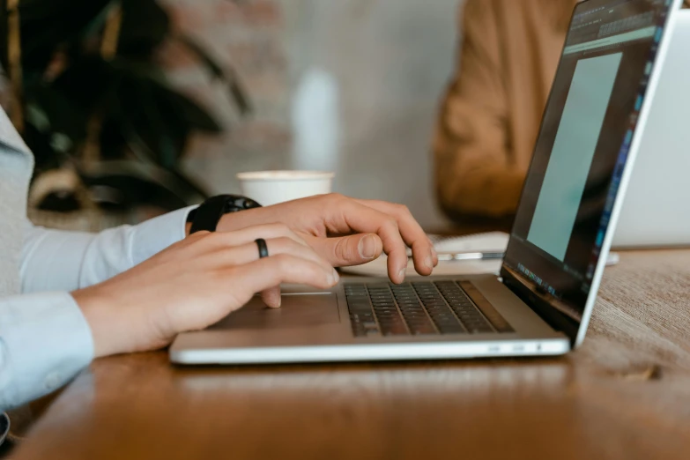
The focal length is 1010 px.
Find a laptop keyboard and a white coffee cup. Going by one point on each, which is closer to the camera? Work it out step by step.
Laptop keyboard: at (419, 309), depth: about 77.3 cm
White coffee cup: at (284, 185), depth: about 102.6 cm
Depths: 77.3 < 102.6
Closer: laptop keyboard
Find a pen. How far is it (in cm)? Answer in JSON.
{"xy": [471, 255], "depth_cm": 104.4}
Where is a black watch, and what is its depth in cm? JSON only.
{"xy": [217, 211], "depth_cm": 94.4}
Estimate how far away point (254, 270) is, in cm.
74.1
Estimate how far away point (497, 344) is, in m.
0.694
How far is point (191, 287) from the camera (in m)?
0.737
